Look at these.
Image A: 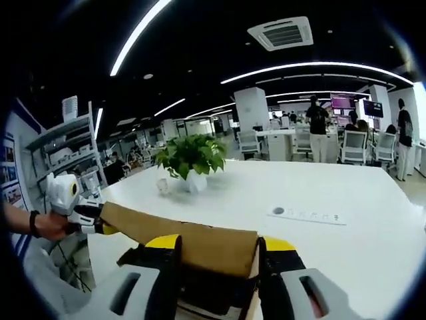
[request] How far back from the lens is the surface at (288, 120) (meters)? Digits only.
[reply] 4.66
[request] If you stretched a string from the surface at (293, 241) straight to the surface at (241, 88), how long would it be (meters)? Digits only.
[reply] 5.90
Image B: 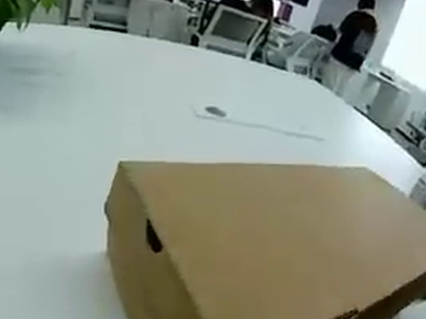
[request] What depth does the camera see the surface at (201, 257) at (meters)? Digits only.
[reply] 0.15
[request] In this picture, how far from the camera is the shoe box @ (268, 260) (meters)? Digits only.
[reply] 0.16
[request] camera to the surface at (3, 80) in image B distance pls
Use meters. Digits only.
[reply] 0.48
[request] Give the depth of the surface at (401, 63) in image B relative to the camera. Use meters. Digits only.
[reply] 4.75
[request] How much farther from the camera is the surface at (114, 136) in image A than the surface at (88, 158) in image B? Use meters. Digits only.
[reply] 4.32
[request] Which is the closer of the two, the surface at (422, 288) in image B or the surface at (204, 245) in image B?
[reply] surface at (204, 245) in image B
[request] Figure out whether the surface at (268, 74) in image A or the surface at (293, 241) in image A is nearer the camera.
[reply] surface at (293, 241) in image A
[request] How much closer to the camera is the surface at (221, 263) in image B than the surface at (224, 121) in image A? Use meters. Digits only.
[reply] 5.55
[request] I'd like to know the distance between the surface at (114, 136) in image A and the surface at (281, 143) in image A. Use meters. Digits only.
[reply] 6.20
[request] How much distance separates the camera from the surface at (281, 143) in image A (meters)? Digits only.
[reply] 2.82
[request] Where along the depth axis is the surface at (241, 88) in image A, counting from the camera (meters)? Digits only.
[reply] 4.96
